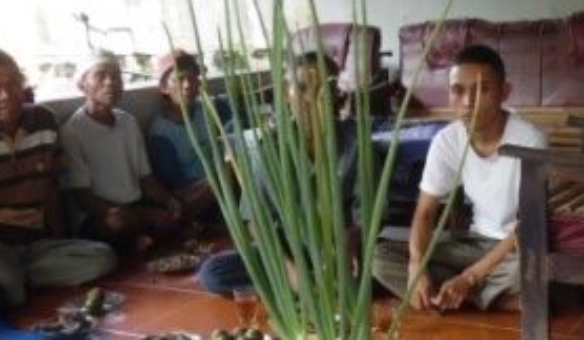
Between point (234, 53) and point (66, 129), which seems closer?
point (234, 53)

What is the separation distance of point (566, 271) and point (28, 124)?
2.52 m

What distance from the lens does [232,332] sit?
304 centimetres

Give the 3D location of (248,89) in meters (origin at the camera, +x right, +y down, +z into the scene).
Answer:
(-0.04, -0.08, 0.90)

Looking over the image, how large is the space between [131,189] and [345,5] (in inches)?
118

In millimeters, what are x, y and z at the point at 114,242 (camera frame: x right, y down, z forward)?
(-885, 371, 4399)

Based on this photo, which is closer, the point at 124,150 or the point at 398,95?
the point at 124,150

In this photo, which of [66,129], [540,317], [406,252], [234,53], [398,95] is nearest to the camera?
[234,53]

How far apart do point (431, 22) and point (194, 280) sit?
3.08 meters

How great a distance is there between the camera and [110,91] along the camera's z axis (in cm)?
432

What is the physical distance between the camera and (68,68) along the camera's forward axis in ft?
23.9

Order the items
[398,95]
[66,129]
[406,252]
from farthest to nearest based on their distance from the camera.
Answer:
[398,95] > [66,129] > [406,252]

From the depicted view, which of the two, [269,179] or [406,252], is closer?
[269,179]

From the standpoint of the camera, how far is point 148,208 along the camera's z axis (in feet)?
15.0

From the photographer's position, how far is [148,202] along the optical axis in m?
4.65

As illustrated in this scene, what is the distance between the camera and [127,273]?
4170 millimetres

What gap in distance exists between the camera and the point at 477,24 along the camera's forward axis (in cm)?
586

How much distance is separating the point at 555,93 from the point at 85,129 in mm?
2978

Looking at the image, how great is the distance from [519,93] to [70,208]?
2986 millimetres

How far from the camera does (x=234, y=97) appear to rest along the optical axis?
3.08ft

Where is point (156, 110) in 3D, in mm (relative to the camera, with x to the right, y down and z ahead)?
(-778, -341, 5143)

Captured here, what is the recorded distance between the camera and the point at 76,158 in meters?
4.31

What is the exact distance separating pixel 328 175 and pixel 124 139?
368 cm
